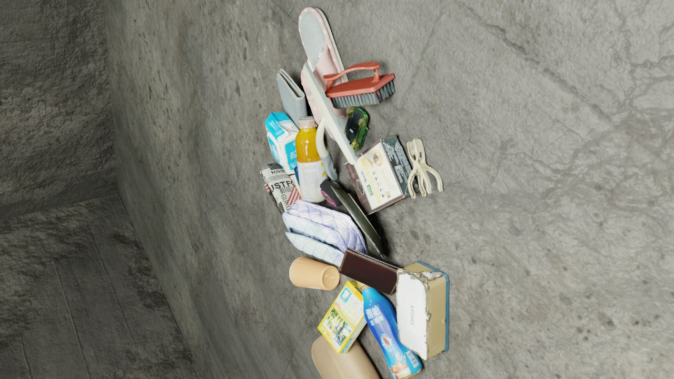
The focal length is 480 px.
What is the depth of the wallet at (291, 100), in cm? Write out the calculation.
Edges: (283, 69), (298, 125)
Physical size: about 13.0 cm
Size in the image = sqrt((298 - 283)^2 + (125 - 69)^2) = 58 px
Distance = focal length * physical size / size in the image = 480 * 13.0 / 58 = 107.6 cm
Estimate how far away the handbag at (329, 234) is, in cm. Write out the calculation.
Edges: (282, 213), (366, 252)
Physical size: about 20.6 cm
Size in the image = sqrt((366 - 282)^2 + (252 - 213)^2) = 93 px
Distance = focal length * physical size / size in the image = 480 * 20.6 / 93 = 106.3 cm
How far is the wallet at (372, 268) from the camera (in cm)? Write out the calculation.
Edges: (341, 261), (396, 283)
Physical size: about 11.9 cm
Size in the image = sqrt((396 - 341)^2 + (283 - 261)^2) = 59 px
Distance = focal length * physical size / size in the image = 480 * 11.9 / 59 = 96.8 cm
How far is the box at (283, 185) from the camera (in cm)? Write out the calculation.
Edges: (265, 164), (290, 207)
Physical size: about 12.1 cm
Size in the image = sqrt((290 - 265)^2 + (207 - 164)^2) = 50 px
Distance = focal length * physical size / size in the image = 480 * 12.1 / 50 = 116.2 cm
